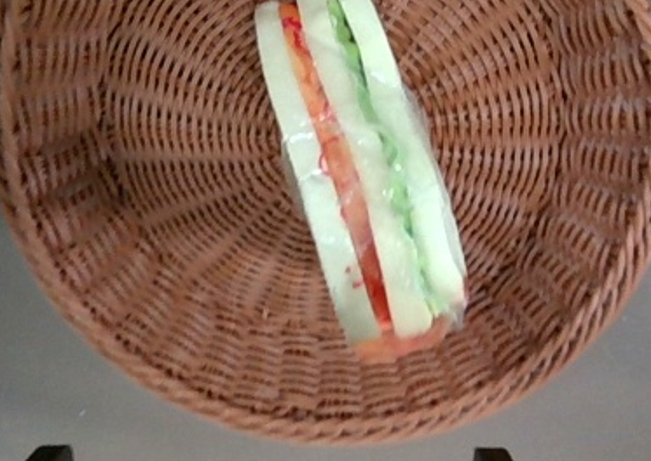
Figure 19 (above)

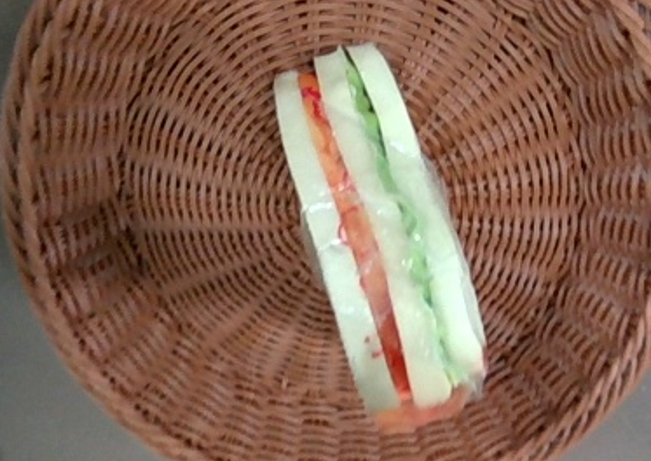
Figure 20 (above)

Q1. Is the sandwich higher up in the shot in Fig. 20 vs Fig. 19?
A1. no

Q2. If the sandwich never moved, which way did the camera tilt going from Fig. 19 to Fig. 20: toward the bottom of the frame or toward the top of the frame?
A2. toward the top of the frame

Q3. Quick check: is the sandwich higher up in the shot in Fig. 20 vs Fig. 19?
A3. no

